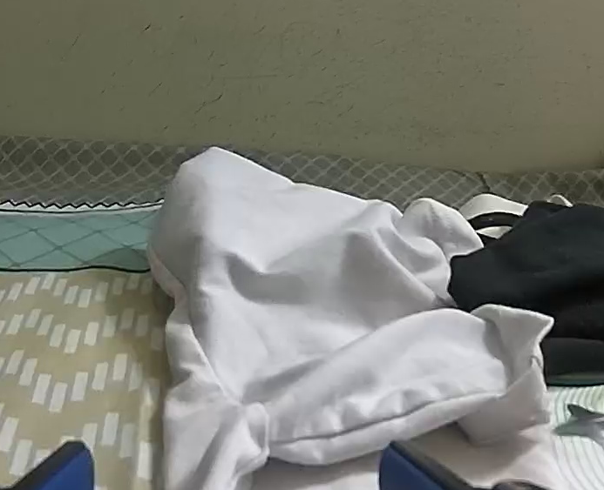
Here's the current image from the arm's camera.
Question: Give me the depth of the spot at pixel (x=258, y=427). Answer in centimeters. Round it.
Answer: 17

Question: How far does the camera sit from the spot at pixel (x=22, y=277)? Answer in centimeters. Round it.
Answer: 28

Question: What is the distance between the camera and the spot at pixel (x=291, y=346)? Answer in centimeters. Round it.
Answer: 23

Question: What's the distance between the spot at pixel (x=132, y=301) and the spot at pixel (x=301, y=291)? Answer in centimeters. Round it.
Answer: 8

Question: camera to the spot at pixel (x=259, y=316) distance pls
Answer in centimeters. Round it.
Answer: 23

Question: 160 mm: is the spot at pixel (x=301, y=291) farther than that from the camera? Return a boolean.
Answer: True

